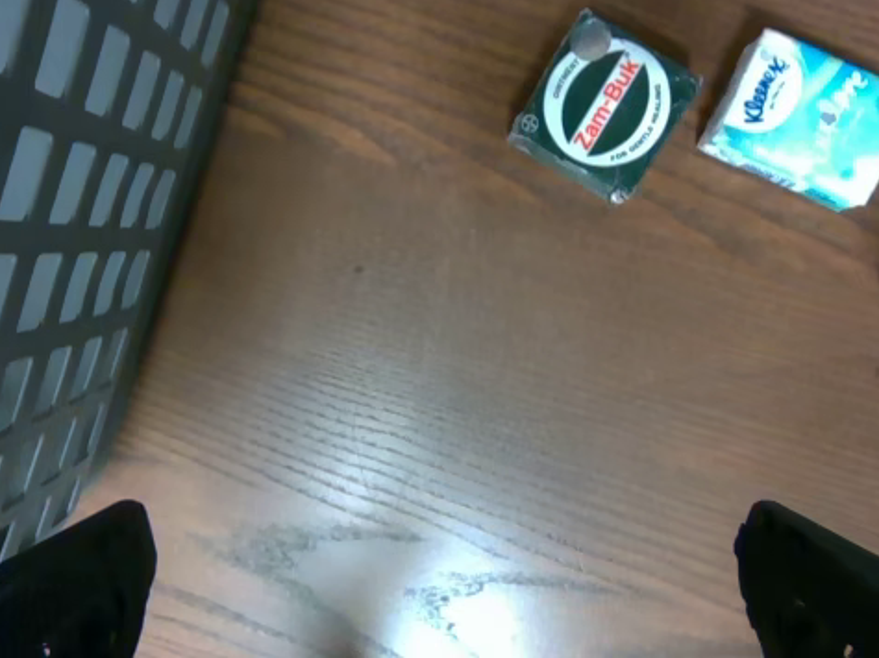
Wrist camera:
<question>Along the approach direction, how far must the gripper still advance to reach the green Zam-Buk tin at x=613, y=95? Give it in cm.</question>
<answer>21.1 centimetres.</answer>
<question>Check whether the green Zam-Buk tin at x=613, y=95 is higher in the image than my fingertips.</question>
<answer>Yes.</answer>
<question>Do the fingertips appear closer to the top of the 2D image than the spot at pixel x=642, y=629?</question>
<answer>Yes.</answer>
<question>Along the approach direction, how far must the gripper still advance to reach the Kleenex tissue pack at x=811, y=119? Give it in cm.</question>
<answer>20.1 centimetres.</answer>
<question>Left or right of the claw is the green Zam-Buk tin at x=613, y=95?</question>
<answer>Right.</answer>
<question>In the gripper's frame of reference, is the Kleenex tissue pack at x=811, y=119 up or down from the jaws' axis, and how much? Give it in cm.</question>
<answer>4.0 centimetres up.</answer>
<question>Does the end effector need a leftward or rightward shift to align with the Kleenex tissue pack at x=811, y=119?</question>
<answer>Right.</answer>
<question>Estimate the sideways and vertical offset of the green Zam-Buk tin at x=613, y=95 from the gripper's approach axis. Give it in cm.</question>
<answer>7.7 centimetres right, 4.8 centimetres up.</answer>
